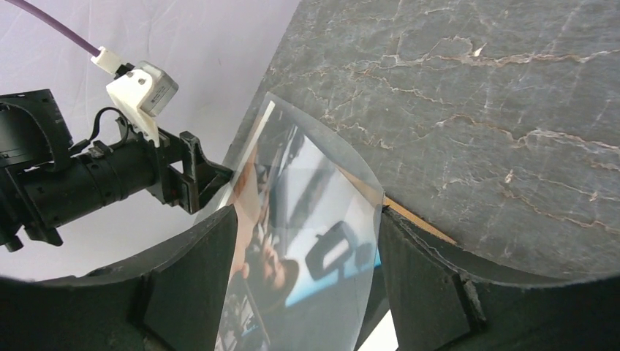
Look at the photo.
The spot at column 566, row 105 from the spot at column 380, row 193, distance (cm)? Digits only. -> 10.8
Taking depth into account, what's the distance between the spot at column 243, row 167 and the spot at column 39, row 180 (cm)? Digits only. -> 20.7
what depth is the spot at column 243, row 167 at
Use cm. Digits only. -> 41.5
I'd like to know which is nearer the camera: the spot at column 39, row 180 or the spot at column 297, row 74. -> spot at column 39, row 180
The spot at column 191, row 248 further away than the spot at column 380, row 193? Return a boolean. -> false
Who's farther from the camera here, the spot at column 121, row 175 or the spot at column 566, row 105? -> spot at column 121, row 175
